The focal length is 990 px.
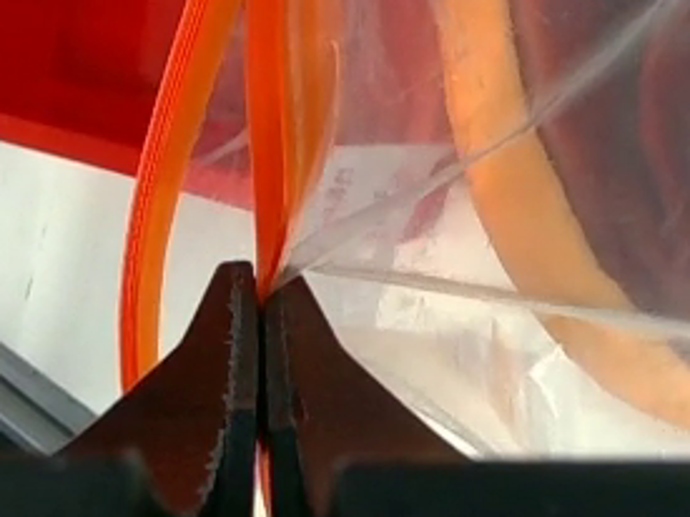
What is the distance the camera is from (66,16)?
50.8cm

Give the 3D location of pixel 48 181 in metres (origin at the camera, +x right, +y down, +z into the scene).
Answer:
(-0.167, -0.043, 0.541)

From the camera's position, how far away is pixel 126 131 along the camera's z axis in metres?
0.43

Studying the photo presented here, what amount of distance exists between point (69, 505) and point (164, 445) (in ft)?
0.16

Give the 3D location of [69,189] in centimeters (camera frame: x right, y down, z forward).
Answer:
(-15.3, -3.8, 53.2)

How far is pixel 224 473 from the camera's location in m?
0.07

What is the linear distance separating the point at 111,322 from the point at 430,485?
507mm

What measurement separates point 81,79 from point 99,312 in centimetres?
12.7

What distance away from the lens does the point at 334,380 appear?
10.0cm

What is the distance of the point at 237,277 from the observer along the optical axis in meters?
0.14

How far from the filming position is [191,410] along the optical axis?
0.300ft

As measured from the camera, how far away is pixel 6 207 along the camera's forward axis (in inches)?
22.23

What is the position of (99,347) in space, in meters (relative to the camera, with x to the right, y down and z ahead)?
(-0.134, 0.048, 0.533)

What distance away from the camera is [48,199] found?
54.3 cm

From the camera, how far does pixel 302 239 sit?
135 mm
